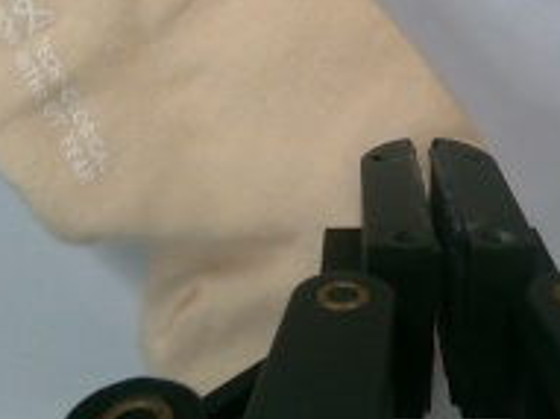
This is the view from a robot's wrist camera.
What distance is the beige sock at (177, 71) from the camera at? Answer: 11.6 centimeters
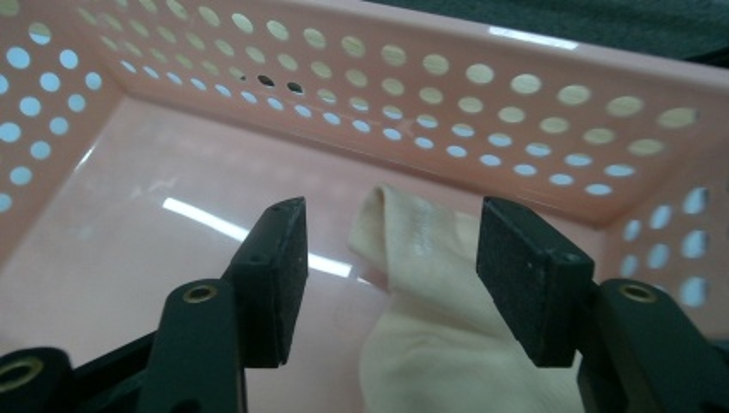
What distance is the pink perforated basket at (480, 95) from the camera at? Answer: 13.1 centimeters
